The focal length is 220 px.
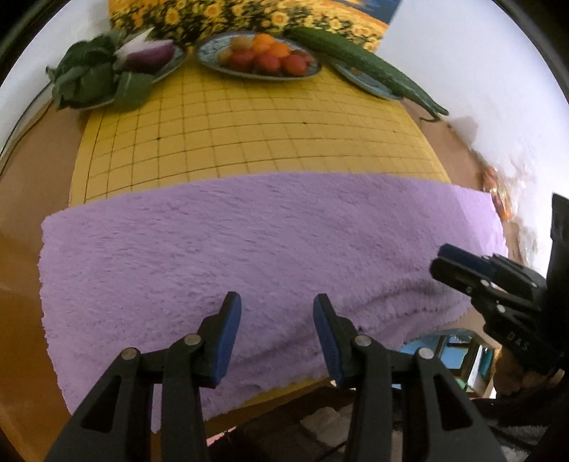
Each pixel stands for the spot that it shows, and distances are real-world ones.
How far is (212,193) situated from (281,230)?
0.055m

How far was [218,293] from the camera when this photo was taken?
129mm

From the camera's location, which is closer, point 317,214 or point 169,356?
point 169,356

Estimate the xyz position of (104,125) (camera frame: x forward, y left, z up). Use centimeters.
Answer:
(15.0, 17.8, 12.2)

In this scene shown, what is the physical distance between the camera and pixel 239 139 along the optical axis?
0.574 ft

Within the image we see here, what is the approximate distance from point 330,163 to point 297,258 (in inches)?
3.97

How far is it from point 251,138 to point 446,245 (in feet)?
0.654

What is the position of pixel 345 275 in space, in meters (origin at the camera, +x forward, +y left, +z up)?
(0.149, -0.051, -0.024)

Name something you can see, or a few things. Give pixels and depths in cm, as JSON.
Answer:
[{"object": "fruits", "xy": [265, 56], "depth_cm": 17.3}, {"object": "purple towel", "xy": [248, 248], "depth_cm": 14.1}]

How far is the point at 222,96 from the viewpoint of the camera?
0.189 metres

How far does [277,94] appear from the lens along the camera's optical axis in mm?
207

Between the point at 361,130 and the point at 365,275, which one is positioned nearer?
the point at 365,275

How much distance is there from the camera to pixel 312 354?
125mm

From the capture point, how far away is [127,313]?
0.364 ft

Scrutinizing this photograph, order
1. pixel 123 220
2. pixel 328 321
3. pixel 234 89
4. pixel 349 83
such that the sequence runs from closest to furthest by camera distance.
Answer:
pixel 328 321
pixel 123 220
pixel 234 89
pixel 349 83

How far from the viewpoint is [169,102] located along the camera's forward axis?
174 mm

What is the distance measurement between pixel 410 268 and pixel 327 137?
0.491 feet

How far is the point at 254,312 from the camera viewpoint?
0.129 m
